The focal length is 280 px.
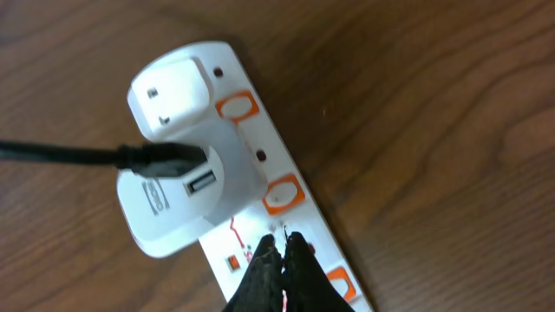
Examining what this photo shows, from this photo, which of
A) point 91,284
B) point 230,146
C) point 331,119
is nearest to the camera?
point 230,146

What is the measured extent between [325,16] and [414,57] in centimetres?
5.9

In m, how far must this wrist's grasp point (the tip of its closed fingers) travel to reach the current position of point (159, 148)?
0.054

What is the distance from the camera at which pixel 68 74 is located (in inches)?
8.28

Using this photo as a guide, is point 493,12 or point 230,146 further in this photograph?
point 493,12

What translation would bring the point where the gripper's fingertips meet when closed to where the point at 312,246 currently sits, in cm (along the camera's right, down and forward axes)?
(1.9, 1.2, 4.7)

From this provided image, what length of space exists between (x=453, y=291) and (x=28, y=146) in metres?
0.193

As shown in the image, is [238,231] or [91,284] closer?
[238,231]

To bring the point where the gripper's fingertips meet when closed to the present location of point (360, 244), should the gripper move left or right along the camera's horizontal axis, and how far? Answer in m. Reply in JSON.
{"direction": "right", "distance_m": 0.049}

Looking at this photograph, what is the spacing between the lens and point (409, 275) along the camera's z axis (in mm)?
153

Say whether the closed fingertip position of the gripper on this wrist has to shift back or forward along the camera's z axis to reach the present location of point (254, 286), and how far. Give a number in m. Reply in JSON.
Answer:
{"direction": "back", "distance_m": 0.033}

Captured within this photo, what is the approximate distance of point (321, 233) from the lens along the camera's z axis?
0.478 feet

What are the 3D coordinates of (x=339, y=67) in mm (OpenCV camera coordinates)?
(39, -54, 172)

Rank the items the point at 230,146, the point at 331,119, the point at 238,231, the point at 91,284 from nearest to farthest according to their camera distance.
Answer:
the point at 230,146, the point at 238,231, the point at 331,119, the point at 91,284

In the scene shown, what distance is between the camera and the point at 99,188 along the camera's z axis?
19.7 centimetres

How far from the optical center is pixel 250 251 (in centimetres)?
14.5

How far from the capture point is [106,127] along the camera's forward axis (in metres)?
0.200

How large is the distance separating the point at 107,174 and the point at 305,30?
0.166 m

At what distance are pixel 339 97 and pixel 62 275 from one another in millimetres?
225

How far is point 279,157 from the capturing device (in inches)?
6.03

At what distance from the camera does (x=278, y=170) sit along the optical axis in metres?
0.151

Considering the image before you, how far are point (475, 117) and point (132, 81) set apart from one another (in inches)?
8.64

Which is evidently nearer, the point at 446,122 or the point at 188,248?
the point at 446,122

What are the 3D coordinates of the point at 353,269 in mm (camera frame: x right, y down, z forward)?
(44, 65, 159)

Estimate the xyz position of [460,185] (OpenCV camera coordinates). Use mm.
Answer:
(102, 17, 153)

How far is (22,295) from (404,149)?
27.9cm

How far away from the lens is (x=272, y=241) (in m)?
0.088
